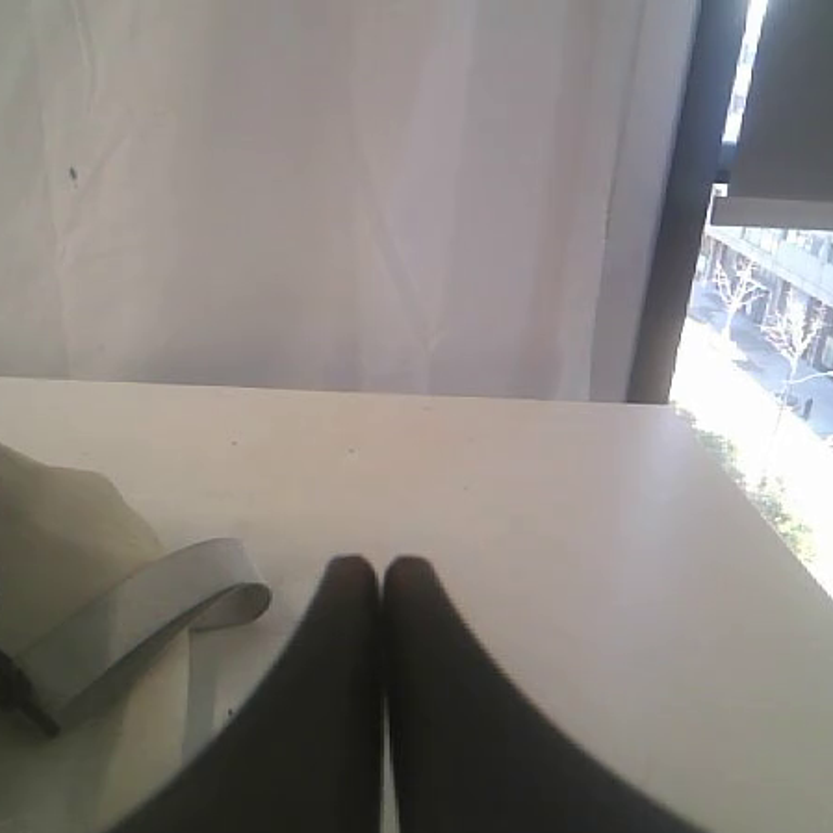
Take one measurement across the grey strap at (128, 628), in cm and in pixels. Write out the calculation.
Actual size ≈ 11.6 cm
Edge pixels: (29, 680), (252, 565)
Size in the image = √((252 − 29)² + (680 − 565)²) = 251 px
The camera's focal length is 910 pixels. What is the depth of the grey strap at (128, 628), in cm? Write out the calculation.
Depth = focal length × actual size ÷ size in the image = 910 × 11.6 ÷ 251 = 42.1 cm
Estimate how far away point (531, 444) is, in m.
0.709
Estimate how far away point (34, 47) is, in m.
0.672
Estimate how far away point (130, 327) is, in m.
0.776
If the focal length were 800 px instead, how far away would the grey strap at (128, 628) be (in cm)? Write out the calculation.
Depth = focal length × actual size ÷ size in the image = 800 × 11.6 ÷ 251 = 37.0 cm
